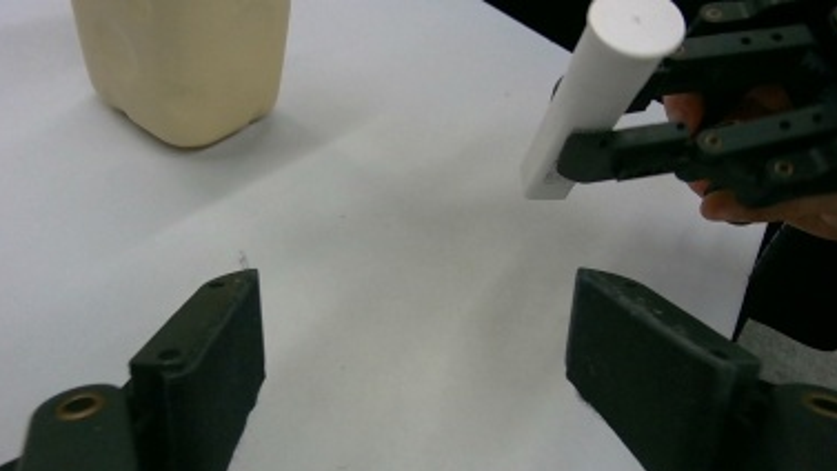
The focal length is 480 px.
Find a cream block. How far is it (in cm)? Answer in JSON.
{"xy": [183, 56], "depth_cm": 21.4}
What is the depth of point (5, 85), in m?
0.260
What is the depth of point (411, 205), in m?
0.284
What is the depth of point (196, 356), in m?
0.069
